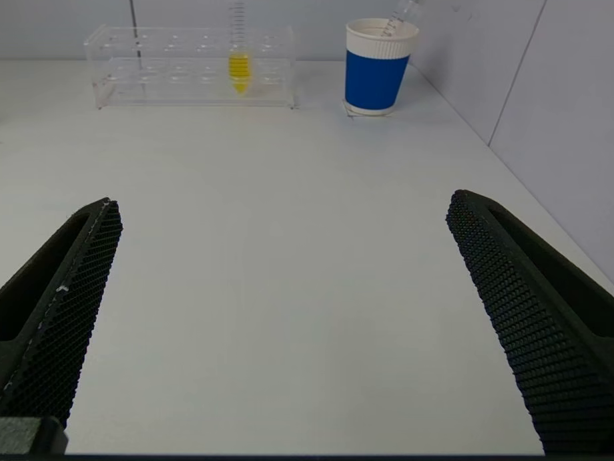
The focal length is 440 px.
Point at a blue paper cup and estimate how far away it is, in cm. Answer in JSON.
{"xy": [379, 54], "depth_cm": 45.4}
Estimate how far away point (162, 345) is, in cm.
25.6
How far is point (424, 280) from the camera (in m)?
0.30
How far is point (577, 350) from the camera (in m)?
0.07
